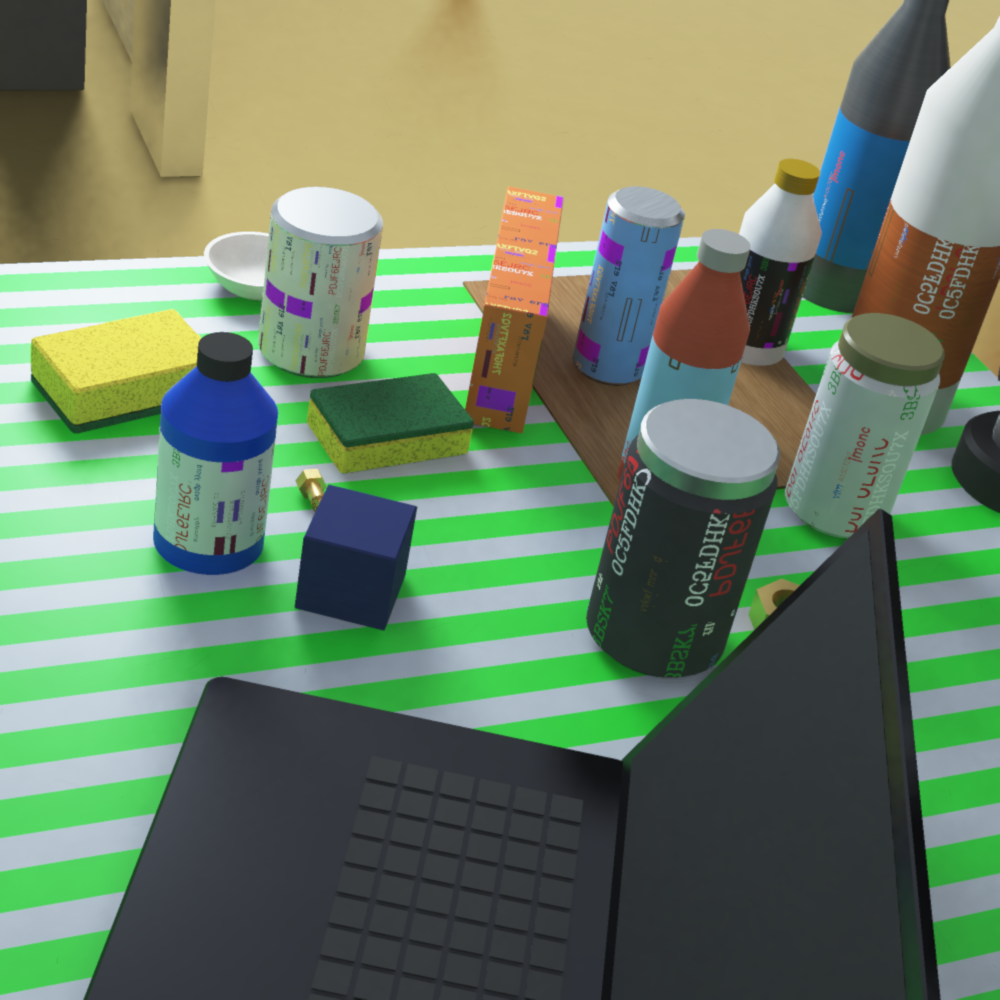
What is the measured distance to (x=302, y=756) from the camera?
2.945 feet

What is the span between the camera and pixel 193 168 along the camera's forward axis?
2.75m

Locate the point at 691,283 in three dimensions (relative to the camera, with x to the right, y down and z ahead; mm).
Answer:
(116, -131, 1067)

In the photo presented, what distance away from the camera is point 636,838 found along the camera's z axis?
865mm

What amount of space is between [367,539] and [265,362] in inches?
10.44

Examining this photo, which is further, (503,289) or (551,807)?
(503,289)

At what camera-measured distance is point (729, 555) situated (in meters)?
0.96

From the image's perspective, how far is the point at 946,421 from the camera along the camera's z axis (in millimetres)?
1292

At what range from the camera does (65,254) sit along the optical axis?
2514 mm

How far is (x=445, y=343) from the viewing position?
1.26 m

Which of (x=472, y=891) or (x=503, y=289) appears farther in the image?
(x=503, y=289)

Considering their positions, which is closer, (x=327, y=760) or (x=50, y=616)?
(x=327, y=760)

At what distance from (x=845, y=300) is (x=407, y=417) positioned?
0.44 metres

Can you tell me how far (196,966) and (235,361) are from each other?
32.9 cm

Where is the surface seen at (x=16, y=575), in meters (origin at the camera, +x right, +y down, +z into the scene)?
(-0.271, 0.042, 0.989)

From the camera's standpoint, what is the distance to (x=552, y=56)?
11.136 ft

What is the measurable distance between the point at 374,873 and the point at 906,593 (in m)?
0.43

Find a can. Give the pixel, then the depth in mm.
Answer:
[319, 281], 1148 mm

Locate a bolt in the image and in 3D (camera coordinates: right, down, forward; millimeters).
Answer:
(311, 486), at (-116, -8, 1080)
